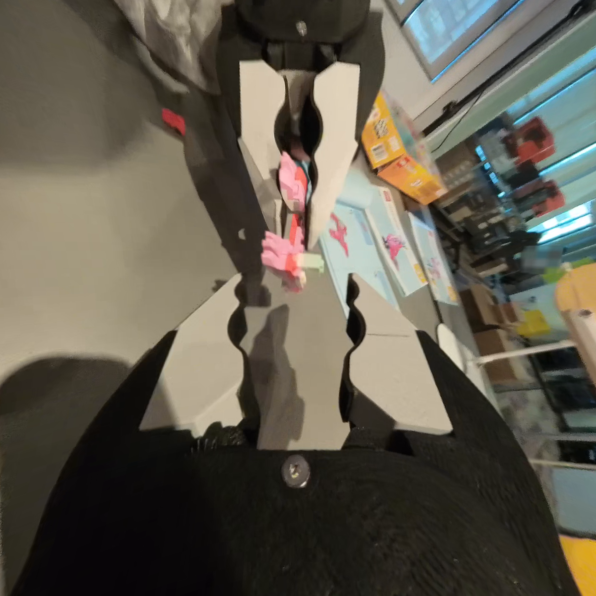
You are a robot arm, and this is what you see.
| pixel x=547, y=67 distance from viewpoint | 8 feet |
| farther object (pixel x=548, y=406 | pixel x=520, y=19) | pixel x=548, y=406 |
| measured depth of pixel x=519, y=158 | 10 feet |
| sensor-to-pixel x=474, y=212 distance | 13 feet |
